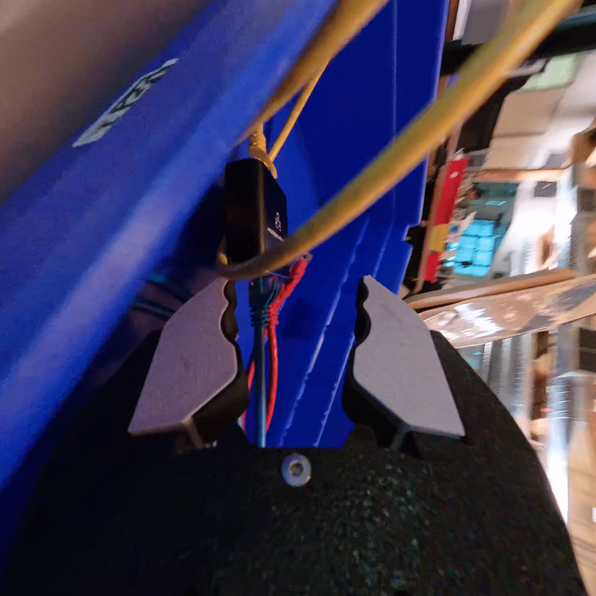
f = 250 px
farther-by point (585, 203) vs point (545, 512) ... 4019 millimeters
point (571, 442) vs point (476, 447) closest ... point (476, 447)
point (571, 442) → point (293, 364) length ... 4380 millimeters
Euclidean distance point (322, 360) to point (43, 460) ... 171 millimeters
deeper object, point (43, 460) vs point (322, 360) ... point (322, 360)
